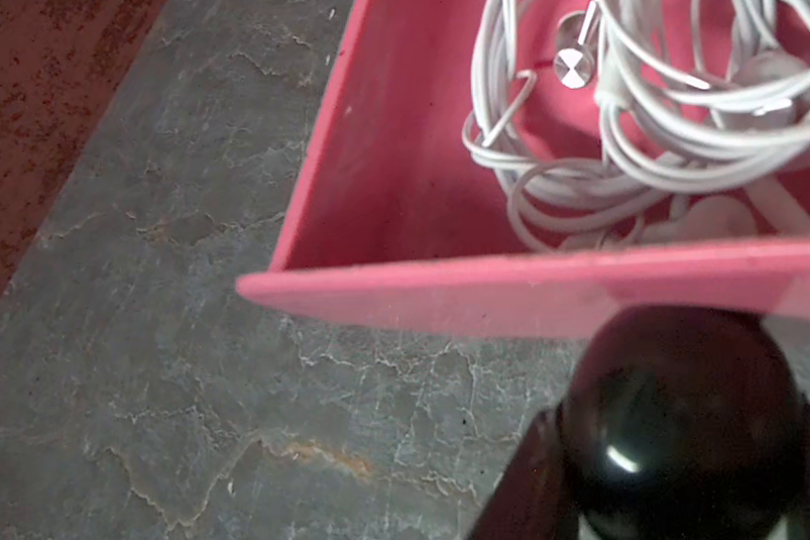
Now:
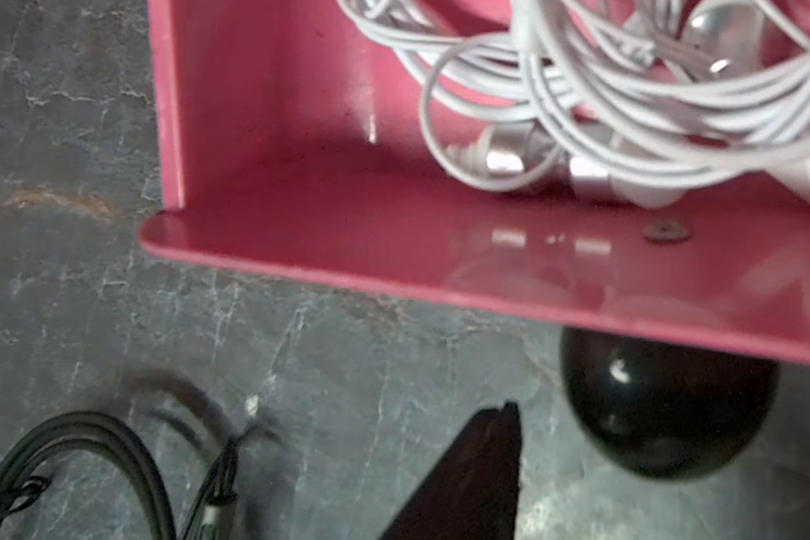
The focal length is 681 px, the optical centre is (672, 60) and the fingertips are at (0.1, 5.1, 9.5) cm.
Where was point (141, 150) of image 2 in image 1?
[394, 417]
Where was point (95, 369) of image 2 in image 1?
out of view
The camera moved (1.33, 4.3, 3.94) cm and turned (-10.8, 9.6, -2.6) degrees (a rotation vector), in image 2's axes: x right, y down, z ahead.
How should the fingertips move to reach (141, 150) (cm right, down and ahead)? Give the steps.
Same point in image 1: (394, 417)
Lens distortion: small, but non-square pixels can throw off triangulation
Estimated depth ≈ 20.2 cm
Right of the camera ≈ -15.8 cm
Down from the camera ≈ 2.5 cm
Offset = (right, down, depth) - fingertips = (-15.8, 2.5, 20.2) - (0.1, 5.1, 9.5) = (-15.9, -2.6, 10.7) cm
Is that point where the fingertips would close? no
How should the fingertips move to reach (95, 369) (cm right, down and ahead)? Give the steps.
Same point in image 1: out of view, so can't triangulate
Estimated depth ≈ 18.7 cm
Right of the camera ≈ -15.9 cm
Down from the camera ≈ 8.0 cm
Offset = (right, down, depth) - fingertips = (-15.9, 8.0, 18.7) - (0.1, 5.1, 9.5) = (-16.0, 2.9, 9.2) cm
Is that point where the fingertips would close? no
